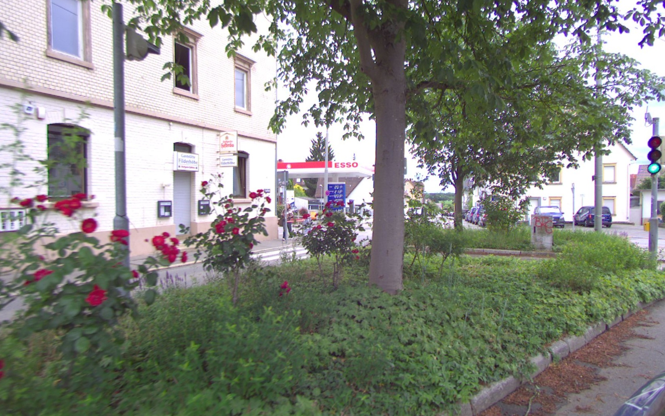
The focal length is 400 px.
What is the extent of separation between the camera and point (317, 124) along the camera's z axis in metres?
7.12

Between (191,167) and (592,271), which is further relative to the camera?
(191,167)

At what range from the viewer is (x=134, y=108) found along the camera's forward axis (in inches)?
448

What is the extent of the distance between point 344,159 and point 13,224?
98.1ft

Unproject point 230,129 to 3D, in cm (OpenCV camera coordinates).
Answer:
(-397, -291, 1523)

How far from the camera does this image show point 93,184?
1045cm

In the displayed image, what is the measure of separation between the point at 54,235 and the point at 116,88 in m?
2.63

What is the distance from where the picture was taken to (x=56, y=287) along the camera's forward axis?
7.69 metres

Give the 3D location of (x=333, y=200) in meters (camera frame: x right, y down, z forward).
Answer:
(0.00, -0.11, 5.75)

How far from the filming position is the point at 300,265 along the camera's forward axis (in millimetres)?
7037

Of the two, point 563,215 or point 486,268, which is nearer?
point 486,268

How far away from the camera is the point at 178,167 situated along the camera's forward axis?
1294 centimetres

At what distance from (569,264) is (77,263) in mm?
10789

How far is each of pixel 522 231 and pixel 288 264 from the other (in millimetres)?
10000

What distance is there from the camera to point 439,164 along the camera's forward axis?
51.7 ft

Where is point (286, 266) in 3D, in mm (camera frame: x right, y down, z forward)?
(-800, 953, 6789)

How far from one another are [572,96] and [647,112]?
4.54 metres

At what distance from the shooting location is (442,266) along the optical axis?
778 centimetres

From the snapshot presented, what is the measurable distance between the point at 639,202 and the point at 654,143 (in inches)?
1846

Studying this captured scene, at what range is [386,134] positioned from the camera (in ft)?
14.0

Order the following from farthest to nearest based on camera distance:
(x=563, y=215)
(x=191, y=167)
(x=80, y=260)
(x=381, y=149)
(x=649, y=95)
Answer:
(x=563, y=215), (x=191, y=167), (x=80, y=260), (x=649, y=95), (x=381, y=149)

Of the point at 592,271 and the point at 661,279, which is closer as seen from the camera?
the point at 592,271

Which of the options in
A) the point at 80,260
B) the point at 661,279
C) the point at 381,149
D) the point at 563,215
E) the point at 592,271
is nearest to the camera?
the point at 381,149
